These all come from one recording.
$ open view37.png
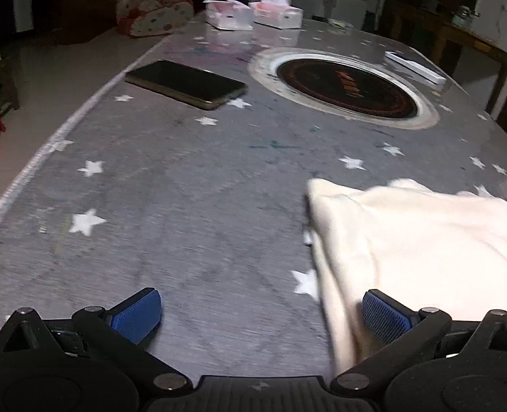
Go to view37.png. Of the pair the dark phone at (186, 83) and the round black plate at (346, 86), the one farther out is the round black plate.
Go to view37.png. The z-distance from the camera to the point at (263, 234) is 20.7 centimeters.
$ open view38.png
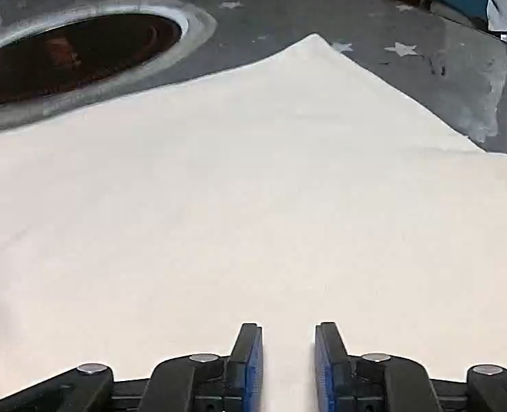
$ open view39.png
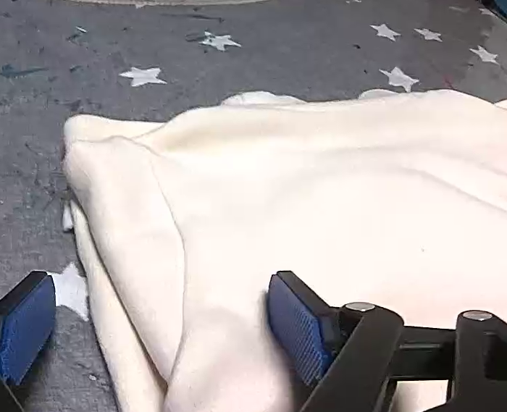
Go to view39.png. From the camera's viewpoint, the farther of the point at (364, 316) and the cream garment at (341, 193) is the cream garment at (341, 193).
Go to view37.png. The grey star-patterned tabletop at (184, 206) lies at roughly 22.0 centimeters from the camera.
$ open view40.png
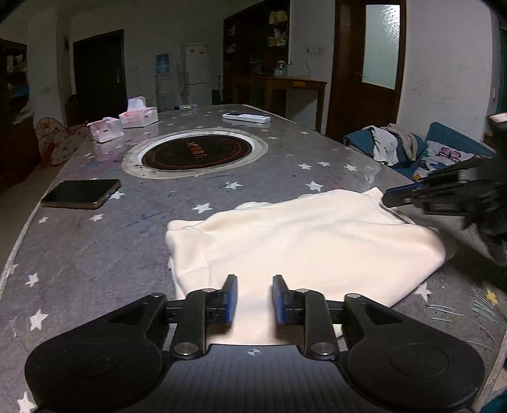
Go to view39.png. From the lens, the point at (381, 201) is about 20.4 centimeters away.
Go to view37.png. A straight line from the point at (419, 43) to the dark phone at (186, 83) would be 354.9 centimeters long.
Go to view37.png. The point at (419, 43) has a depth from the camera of 281.8 centimeters.
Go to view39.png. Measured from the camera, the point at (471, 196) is 21.9 centimeters away.
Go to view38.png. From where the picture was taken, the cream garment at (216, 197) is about 23.6 centimeters away.
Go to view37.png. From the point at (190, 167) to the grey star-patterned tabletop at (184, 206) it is 4.5 centimeters.
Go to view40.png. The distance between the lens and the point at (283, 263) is 18.6 centimeters.
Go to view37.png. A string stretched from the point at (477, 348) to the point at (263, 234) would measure 15.7 centimeters.
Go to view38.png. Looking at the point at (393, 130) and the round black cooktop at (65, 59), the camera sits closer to the point at (393, 130).
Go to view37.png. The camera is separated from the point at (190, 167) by 25.2 centimeters.
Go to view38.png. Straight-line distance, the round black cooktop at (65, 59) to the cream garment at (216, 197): 29.3 centimeters.
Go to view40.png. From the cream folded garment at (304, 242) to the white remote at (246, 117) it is 57.8 centimeters.
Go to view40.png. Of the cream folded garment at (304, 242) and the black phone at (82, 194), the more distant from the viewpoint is the black phone.
